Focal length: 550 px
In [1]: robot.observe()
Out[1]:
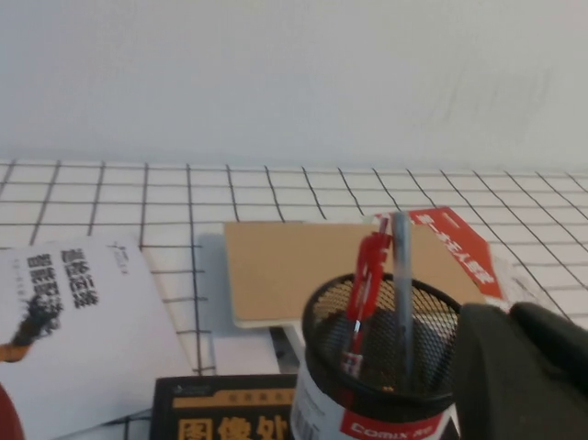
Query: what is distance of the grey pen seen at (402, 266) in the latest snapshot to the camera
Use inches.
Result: 11.8 inches.
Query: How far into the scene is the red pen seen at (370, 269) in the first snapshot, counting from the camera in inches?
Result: 11.8 inches.
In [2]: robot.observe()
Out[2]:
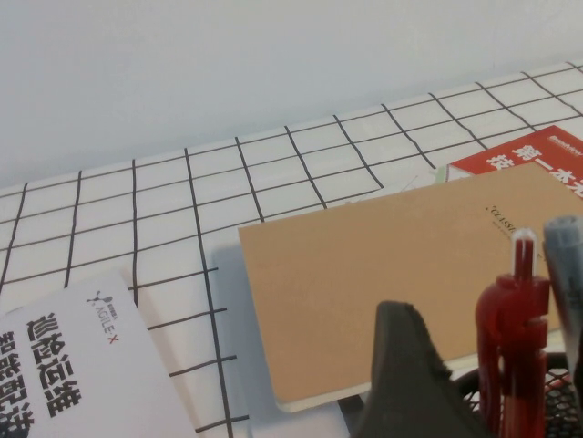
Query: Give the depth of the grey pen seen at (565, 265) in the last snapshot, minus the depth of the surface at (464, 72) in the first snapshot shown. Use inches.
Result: -21.6 inches.
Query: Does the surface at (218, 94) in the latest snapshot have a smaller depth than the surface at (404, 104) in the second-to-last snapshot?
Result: Yes.
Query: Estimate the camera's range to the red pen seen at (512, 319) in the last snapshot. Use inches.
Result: 5.0 inches.
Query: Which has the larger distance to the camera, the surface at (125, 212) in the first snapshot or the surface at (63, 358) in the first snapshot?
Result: The surface at (125, 212) in the first snapshot.
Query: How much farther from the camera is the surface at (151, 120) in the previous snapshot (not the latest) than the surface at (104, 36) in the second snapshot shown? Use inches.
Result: 7.9 inches.
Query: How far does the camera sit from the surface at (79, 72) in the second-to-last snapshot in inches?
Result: 23.3 inches.
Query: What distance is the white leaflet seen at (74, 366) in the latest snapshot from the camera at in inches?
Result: 12.6 inches.
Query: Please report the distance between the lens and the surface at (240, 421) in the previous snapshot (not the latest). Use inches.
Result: 13.1 inches.
